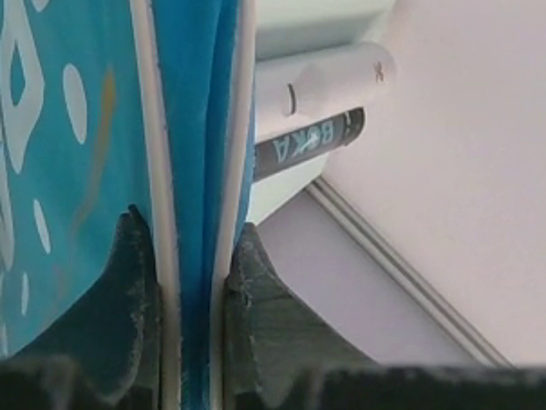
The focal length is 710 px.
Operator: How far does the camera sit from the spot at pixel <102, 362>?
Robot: Approximately 7.5 centimetres.
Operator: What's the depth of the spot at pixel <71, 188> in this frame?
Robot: Close to 17.8 centimetres.
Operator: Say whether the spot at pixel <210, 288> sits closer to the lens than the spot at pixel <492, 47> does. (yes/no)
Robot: yes
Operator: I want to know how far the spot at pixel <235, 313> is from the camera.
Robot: Depth: 9.4 centimetres.
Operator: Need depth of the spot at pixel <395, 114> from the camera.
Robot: Looks like 90.7 centimetres.
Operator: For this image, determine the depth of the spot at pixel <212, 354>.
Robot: 8.0 centimetres.
